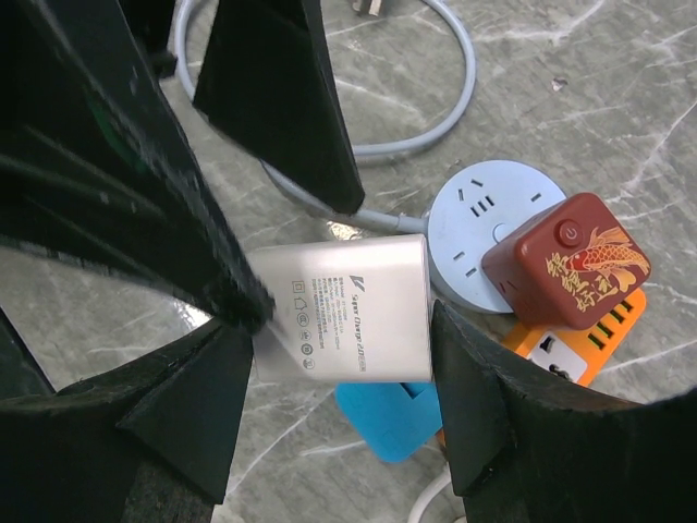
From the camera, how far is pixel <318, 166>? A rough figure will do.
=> 16cm.
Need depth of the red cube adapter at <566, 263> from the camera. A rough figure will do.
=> 21cm.
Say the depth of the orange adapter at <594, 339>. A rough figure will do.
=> 27cm.
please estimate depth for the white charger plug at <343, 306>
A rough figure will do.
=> 13cm.
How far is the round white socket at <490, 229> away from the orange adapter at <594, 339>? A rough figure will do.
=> 9cm.
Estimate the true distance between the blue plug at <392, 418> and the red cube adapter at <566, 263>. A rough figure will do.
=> 14cm.
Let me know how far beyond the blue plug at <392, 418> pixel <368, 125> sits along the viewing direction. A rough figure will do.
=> 4cm.
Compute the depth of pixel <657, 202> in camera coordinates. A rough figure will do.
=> 32cm.
